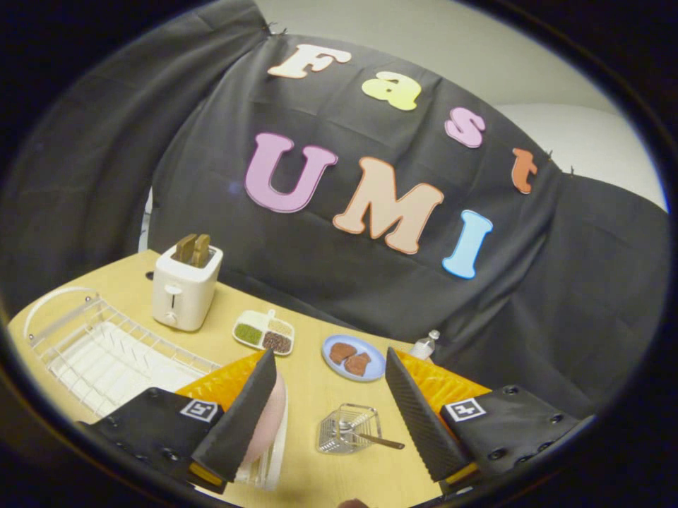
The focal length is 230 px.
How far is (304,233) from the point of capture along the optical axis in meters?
0.824

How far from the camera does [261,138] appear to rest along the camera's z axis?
0.738 m

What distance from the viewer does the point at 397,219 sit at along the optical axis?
82.9cm

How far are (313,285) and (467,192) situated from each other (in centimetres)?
76.5

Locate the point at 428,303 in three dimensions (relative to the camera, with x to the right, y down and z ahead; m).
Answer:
(0.369, 0.229, 0.885)

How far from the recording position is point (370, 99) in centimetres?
72.3

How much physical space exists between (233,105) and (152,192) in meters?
0.541

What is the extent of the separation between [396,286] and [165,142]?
1164 millimetres

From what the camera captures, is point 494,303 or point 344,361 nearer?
point 344,361

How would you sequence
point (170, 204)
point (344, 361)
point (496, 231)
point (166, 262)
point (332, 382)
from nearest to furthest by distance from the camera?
1. point (166, 262)
2. point (332, 382)
3. point (344, 361)
4. point (170, 204)
5. point (496, 231)

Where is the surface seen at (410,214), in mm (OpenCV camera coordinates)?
(268, -173, 827)

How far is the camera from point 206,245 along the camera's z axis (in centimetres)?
52.0

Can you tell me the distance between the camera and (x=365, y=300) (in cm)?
88.7

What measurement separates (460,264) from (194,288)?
93.6 cm

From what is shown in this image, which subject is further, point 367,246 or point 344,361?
point 367,246

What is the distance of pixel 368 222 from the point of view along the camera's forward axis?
82.8 centimetres

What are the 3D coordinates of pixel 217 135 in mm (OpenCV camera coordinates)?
(-479, -549, 708)

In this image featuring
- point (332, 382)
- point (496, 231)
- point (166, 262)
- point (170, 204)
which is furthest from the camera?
point (496, 231)

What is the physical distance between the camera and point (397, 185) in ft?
2.640

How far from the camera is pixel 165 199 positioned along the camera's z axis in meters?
0.752

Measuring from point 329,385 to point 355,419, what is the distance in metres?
0.148

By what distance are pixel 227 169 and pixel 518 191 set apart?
1.293 m

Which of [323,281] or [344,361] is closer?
[344,361]
